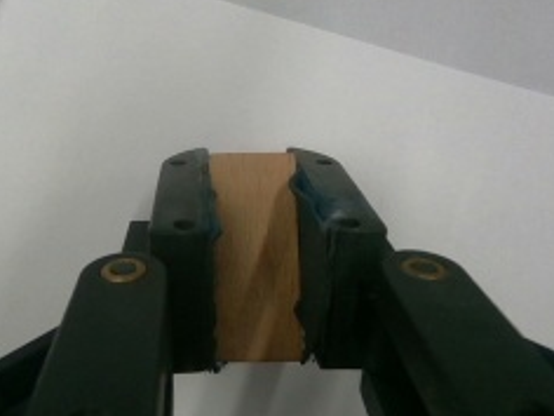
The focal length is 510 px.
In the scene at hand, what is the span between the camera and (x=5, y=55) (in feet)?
0.363

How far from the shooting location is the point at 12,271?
10.2 centimetres

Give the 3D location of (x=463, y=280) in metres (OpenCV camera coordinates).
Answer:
(0.027, 0.011, 0.077)

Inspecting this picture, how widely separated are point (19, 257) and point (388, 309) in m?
0.076

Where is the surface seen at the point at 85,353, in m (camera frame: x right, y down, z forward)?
(-0.023, 0.017, 0.058)

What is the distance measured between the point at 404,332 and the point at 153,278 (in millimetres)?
36

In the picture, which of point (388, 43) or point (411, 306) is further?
point (388, 43)

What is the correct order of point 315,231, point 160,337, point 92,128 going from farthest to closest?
point 92,128
point 315,231
point 160,337

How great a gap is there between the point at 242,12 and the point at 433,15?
0.042m

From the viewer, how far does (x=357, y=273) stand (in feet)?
0.271

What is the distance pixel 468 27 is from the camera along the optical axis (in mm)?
117

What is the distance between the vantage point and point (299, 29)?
11.5 cm

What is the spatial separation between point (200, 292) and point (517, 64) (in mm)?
85

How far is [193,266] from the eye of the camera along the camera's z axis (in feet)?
0.257

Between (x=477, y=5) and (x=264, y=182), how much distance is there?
0.064 meters

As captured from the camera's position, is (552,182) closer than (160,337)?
No

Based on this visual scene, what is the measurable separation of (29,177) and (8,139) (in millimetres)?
10

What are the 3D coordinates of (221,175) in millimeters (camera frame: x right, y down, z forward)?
(-11, -6, 97)

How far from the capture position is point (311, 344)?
90mm

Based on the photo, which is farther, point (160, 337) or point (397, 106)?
point (397, 106)

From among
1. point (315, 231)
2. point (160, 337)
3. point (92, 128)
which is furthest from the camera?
point (92, 128)

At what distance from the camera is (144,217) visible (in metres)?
0.106

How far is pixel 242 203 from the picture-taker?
96 millimetres
